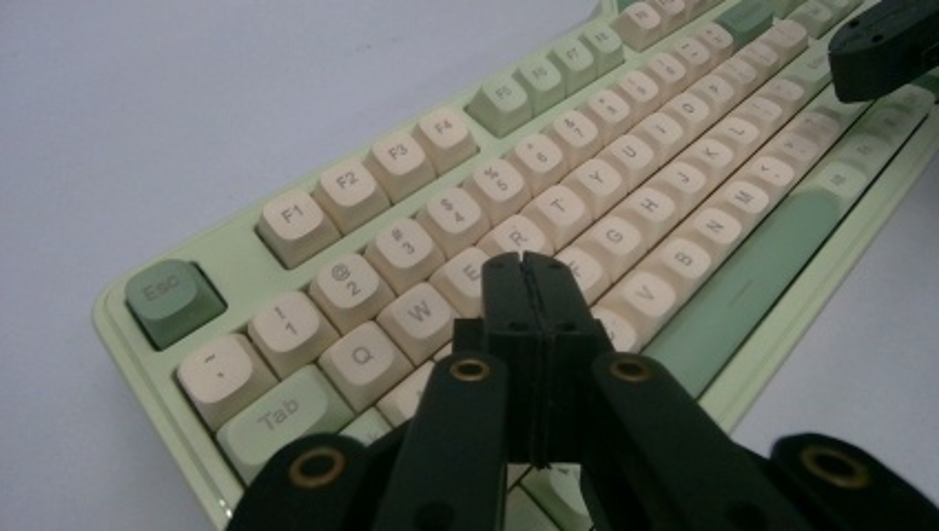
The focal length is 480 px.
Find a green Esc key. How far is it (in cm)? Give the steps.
Position in the image: (173, 302)
Edge pixels: (151, 267), (191, 328)
Apparent span = sqrt((191 - 151)**2 + (328 - 267)**2) = 73 px
Real span ~ 1.9 cm
Distance = focal length * real span / apparent span = 480 * 1.9 / 73 = 12.5 cm
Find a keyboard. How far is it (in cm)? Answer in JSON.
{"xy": [661, 155], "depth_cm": 17.3}
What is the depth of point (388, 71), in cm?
23.8
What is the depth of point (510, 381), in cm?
7.3
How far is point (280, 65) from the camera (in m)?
0.238
